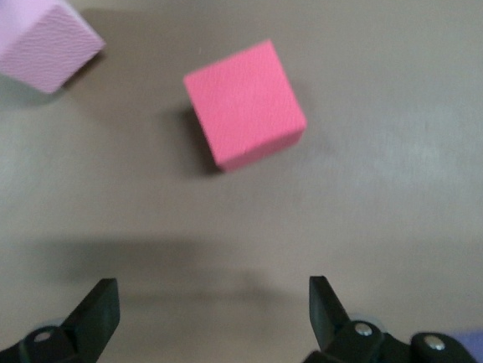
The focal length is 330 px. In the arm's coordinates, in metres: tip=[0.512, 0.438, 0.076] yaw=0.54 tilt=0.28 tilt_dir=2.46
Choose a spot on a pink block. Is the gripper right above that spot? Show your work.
Pink block: at (249, 115)
Spot straight below the gripper: (231, 258)
Error right in the picture ≈ 0.019 m
Error up in the picture ≈ 0.092 m
Picture right, in the arm's axes = (cos(yaw), sin(yaw)) = (cos(0.54), sin(0.54)) = (0.858, 0.514)
Picture up, in the arm's axes = (-sin(yaw), cos(yaw)) = (-0.514, 0.858)
Move = error right * picture right + error up * picture up = 0.019 * (0.858, 0.514) + 0.092 * (-0.514, 0.858) = (-0.031, 0.089) m
Target = tip + move = (0.512, 0.438) + (-0.031, 0.089) = (0.481, 0.527) m
Length of the move = sqrt((-0.031)^2 + 0.089^2) = 0.094 m
Lined up (within 0.02 m)? 0.094 >= 0.02, so no
